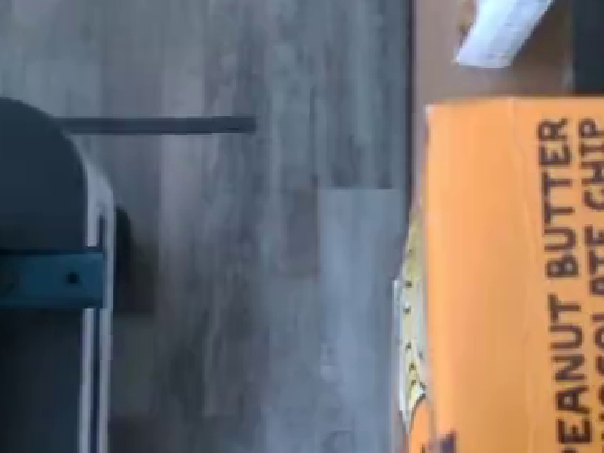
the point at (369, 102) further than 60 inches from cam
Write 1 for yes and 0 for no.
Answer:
0
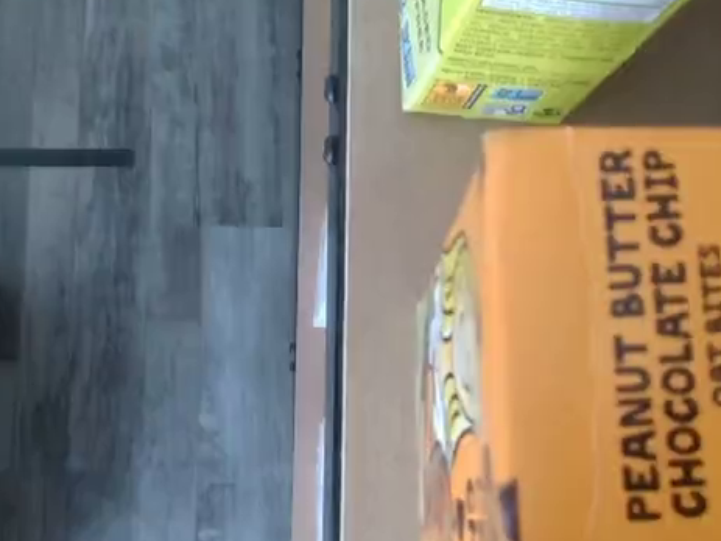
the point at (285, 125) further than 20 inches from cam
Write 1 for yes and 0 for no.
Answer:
1
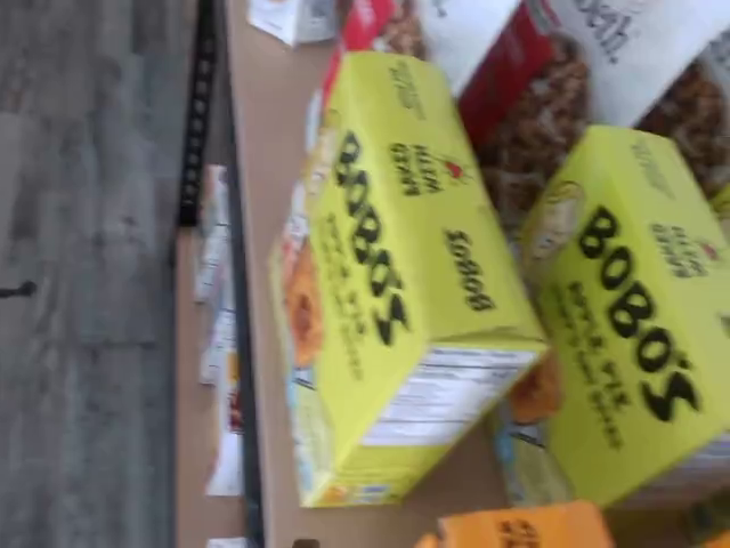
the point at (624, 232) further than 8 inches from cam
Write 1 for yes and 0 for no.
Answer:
1
